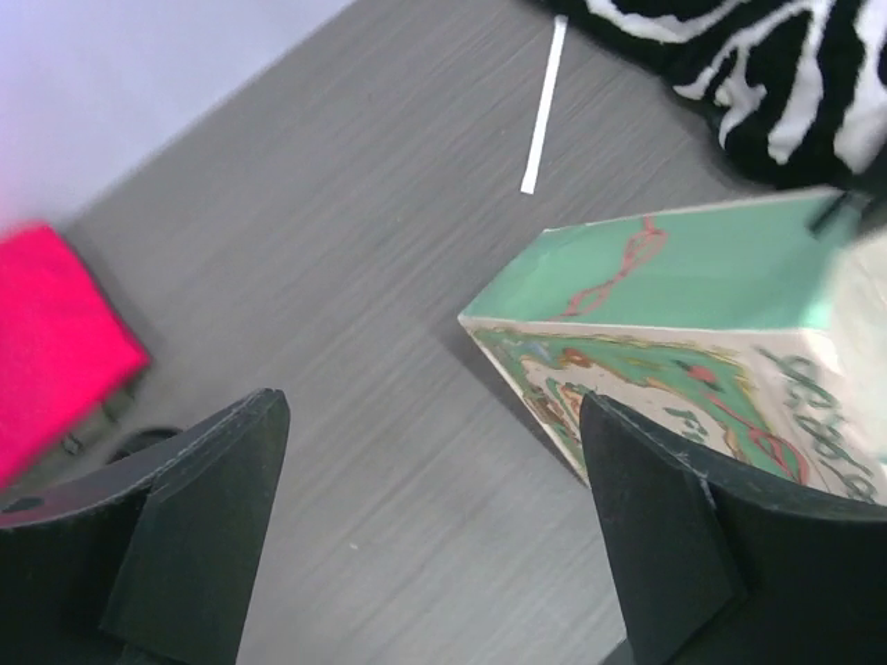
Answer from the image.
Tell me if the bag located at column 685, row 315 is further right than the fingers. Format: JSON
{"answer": true}
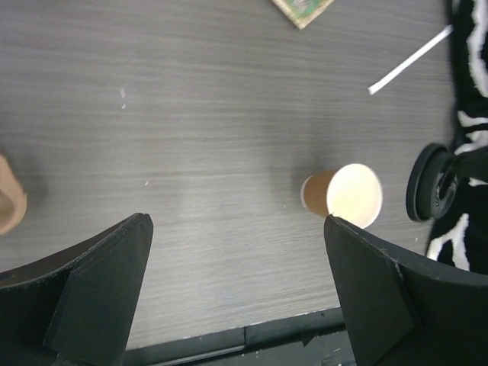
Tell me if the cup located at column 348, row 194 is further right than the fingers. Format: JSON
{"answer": true}
